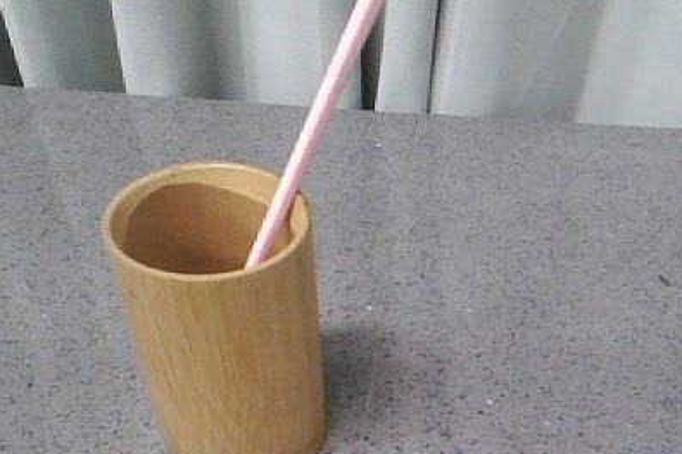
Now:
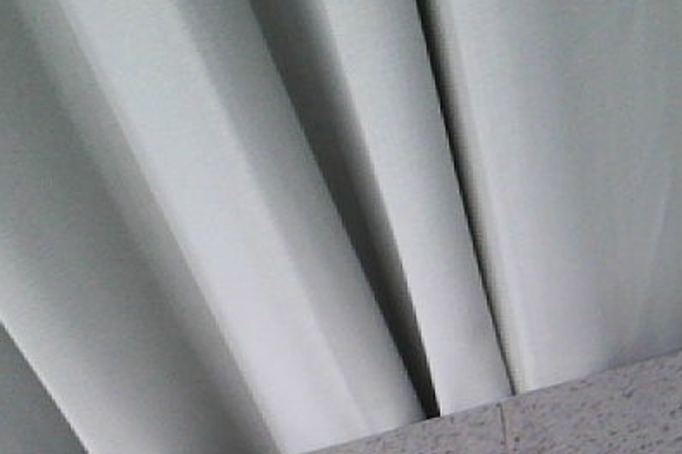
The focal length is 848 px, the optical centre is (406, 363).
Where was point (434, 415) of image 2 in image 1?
[370, 108]
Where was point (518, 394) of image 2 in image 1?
[431, 113]
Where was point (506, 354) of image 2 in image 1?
[433, 83]
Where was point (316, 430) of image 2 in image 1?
[286, 91]
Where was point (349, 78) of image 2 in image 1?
out of view
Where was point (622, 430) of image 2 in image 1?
[487, 150]
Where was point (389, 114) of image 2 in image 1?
out of view
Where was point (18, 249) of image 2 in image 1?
out of view
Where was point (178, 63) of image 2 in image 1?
out of view
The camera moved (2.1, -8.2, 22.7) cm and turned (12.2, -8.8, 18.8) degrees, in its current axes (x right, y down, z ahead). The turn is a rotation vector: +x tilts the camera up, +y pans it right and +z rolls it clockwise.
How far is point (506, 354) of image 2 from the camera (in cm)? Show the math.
Same point in image 1: (433, 83)
Lens distortion: small
With the camera's turn undone = (433, 83) rotated by (-12.2, 8.8, -18.8) degrees = (499, 254)
Parallax in y = 254 − 354 = -100 px
Pixels from centre = 254 − 363 = -109 px
Depth = (focal length × move down − pixels from centre × move ahead) ÷ parallax = (848 × (-8.2) − (-109) × 22.7) ÷ (-100) = (-6953.6 − (-2474.3)) ÷ (-100) = -4479.3 ÷ (-100) = 44.8 cm
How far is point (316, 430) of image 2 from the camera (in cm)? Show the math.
Same point in image 1: (286, 91)
Lens distortion: small
With the camera's turn undone = (286, 91) rotated by (-12.2, 8.8, -18.8) degrees = (369, 309)
Parallax in y = 309 − 430 = -121 px
Pixels from centre = 309 − 363 = -54 px
Depth = (focal length × move down − pixels from centre × move ahead) ÷ parallax = (848 × (-8.2) − (-54) × 22.7) ÷ (-121) = (-6953.6 − (-1225.8)) ÷ (-121) = -5727.8 ÷ (-121) = 47.3 cm
